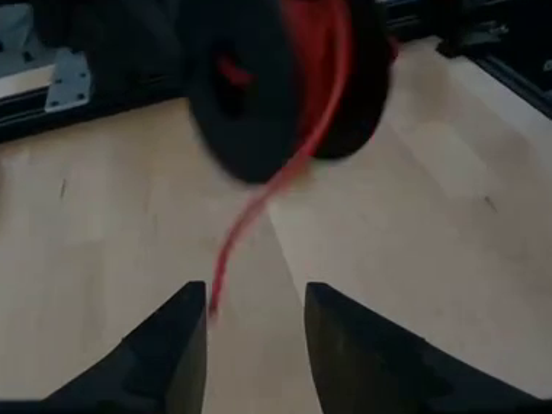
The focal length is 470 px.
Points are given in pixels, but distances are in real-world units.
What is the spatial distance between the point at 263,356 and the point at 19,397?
153mm

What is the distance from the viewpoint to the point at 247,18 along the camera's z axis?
132 millimetres

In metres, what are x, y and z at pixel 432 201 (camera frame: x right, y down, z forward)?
(0.112, -0.004, 0.359)

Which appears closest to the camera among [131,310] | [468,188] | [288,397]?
[288,397]

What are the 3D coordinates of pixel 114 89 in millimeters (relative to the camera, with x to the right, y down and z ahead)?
(-176, -128, 497)

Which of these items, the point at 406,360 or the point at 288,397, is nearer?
the point at 406,360

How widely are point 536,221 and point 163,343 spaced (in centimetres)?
32.6

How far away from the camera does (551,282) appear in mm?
299

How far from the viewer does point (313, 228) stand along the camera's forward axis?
0.35 metres

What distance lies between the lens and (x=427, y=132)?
420 mm

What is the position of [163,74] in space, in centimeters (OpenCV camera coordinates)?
(-4.1, -4.8, 16.8)

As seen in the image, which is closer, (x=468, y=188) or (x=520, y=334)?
(x=520, y=334)

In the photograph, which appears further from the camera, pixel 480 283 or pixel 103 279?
pixel 103 279

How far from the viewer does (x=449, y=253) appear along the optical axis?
1.057ft

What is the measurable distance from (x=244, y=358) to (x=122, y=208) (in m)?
0.18

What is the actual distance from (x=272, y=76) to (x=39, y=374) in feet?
0.82

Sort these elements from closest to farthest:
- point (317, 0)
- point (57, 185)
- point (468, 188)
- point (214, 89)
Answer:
1. point (317, 0)
2. point (214, 89)
3. point (468, 188)
4. point (57, 185)

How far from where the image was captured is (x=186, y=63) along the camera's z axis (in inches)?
6.33

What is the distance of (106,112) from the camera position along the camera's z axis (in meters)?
0.50

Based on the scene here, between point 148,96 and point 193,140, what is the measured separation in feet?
0.33

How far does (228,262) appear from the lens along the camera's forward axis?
333 mm

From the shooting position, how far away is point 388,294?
0.30 meters

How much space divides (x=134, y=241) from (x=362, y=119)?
260 millimetres
